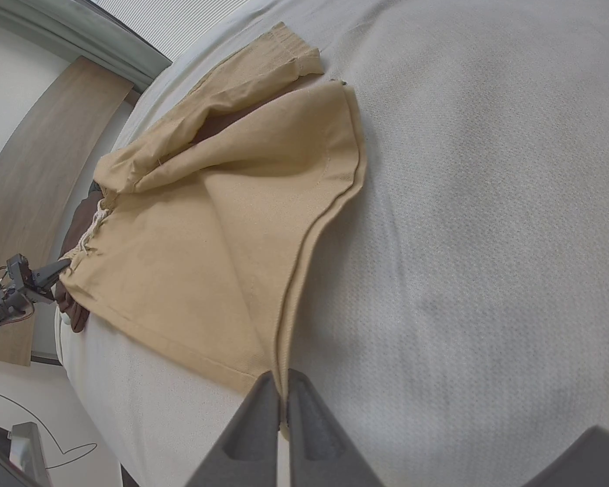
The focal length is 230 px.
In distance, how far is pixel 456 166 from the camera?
92 millimetres

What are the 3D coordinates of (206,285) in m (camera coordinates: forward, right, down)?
(0.143, -0.066, 0.028)

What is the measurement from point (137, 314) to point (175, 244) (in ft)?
0.257

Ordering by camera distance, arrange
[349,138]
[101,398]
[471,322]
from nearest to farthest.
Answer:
[471,322]
[349,138]
[101,398]

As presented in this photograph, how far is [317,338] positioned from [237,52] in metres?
0.433

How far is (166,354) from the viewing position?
0.464ft

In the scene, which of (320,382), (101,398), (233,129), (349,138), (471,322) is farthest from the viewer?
(101,398)

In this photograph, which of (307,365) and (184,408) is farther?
(184,408)

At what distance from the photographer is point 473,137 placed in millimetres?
91

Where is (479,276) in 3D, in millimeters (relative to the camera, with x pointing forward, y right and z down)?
(75, 67, 12)

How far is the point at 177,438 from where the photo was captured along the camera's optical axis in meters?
0.118

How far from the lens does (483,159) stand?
0.086 m

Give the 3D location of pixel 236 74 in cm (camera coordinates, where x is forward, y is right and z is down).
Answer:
(26.2, -8.8, -23.4)

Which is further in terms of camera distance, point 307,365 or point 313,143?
point 313,143

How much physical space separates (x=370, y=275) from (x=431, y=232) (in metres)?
0.032

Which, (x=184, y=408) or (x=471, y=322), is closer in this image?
(x=471, y=322)

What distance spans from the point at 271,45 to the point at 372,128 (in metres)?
0.248

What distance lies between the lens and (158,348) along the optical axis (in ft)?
0.482

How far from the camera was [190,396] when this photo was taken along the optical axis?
0.125 metres

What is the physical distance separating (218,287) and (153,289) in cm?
8.3

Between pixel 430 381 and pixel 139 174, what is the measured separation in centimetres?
30.4

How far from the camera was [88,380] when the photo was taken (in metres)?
0.239

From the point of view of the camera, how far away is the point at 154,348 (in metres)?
0.149
